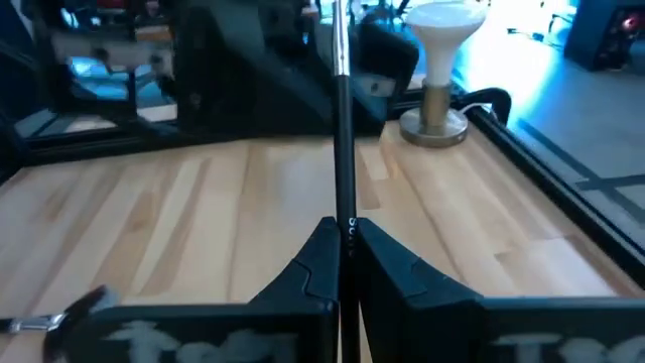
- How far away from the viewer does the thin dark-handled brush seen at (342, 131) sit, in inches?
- 3.9 inches.
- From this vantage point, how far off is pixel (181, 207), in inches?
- 16.1 inches.
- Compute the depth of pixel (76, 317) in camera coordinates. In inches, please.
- 11.1 inches.
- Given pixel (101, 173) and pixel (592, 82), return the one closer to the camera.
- Pixel (101, 173).
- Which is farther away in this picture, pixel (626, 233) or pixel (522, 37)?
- Pixel (522, 37).
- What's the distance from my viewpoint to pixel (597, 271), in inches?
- 11.2 inches.
